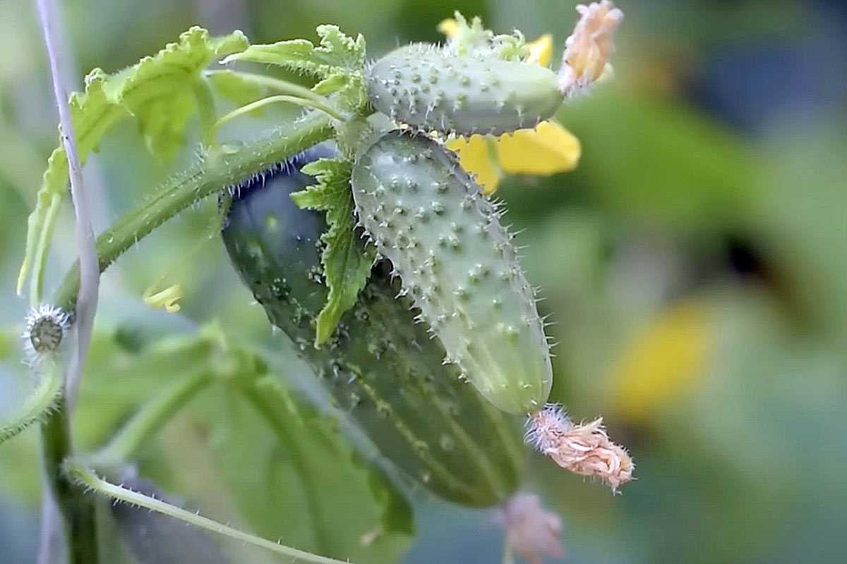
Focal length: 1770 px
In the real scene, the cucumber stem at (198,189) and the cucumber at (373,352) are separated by 6 cm, point to point.
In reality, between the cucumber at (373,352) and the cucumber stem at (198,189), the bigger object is the cucumber.
